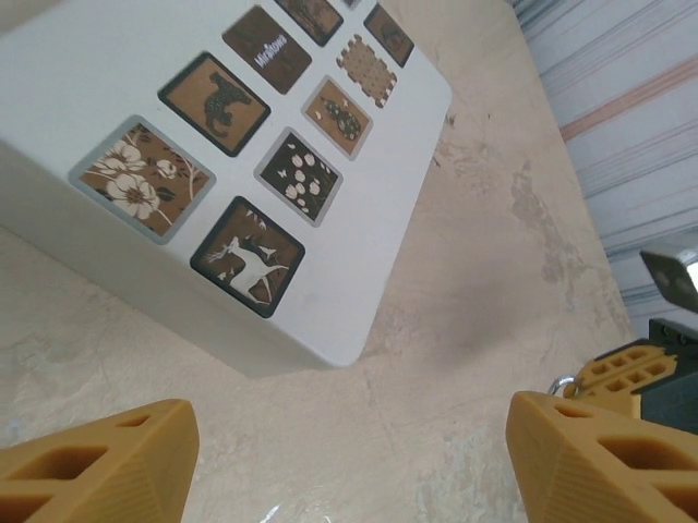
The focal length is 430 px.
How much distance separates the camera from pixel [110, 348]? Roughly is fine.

roughly 8 inches

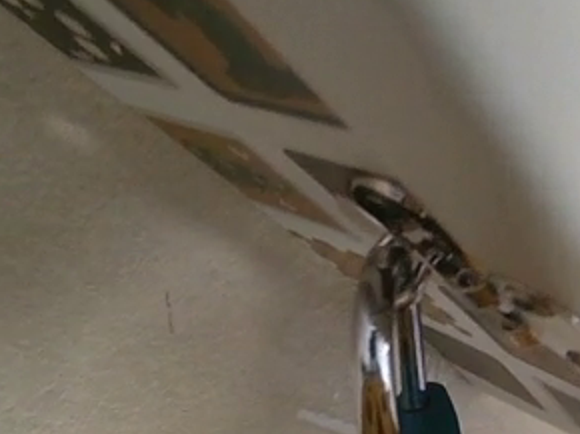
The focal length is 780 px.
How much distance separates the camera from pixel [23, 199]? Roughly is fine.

roughly 4 inches

